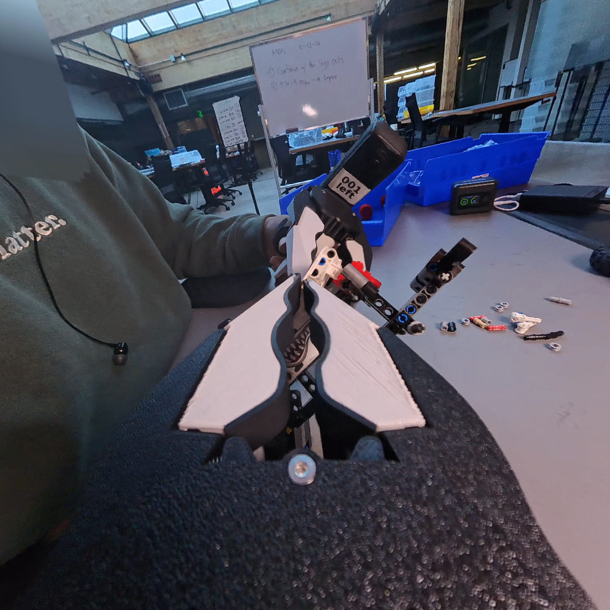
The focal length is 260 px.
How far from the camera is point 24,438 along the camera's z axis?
0.17 metres

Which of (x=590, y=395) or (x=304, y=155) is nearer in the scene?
(x=590, y=395)

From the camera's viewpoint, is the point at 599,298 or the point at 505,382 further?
the point at 599,298

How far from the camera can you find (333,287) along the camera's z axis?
0.17 metres

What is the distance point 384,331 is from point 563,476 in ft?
0.56

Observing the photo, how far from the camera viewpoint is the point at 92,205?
0.29m

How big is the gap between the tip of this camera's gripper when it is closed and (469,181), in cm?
53.7

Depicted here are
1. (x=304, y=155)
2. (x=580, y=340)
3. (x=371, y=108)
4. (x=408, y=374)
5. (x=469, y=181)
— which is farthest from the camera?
(x=304, y=155)

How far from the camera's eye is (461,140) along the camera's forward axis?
735 millimetres

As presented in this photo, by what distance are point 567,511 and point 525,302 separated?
0.21 metres

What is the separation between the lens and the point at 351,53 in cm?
199.0

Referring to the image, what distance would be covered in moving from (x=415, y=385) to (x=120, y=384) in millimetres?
268

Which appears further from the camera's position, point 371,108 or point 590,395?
point 371,108

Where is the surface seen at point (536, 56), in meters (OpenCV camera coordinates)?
(3.814, -4.102, 4.218)

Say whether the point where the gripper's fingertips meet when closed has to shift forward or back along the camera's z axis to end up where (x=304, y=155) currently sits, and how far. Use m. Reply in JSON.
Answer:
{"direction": "forward", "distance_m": 2.989}

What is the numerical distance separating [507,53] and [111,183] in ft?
24.57

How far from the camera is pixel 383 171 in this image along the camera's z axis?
254 mm

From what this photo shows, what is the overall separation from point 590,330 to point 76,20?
6647 millimetres

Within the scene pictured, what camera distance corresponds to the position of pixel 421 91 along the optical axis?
4.54 m

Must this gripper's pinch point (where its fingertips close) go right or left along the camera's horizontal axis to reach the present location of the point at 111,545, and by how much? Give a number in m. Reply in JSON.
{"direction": "left", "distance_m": 0.032}

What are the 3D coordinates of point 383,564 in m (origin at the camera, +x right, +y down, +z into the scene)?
(0.012, 0.041, 0.040)

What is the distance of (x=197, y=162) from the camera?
3.94 meters

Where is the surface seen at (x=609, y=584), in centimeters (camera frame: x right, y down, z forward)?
(14.2, 13.1, 12.0)

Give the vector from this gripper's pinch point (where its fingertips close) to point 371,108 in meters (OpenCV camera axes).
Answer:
(0.571, -1.672, 2.044)

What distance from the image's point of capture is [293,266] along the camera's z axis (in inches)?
7.77

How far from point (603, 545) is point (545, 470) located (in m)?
0.04

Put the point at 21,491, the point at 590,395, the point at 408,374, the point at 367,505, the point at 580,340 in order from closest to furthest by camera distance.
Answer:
the point at 367,505 < the point at 408,374 < the point at 21,491 < the point at 590,395 < the point at 580,340
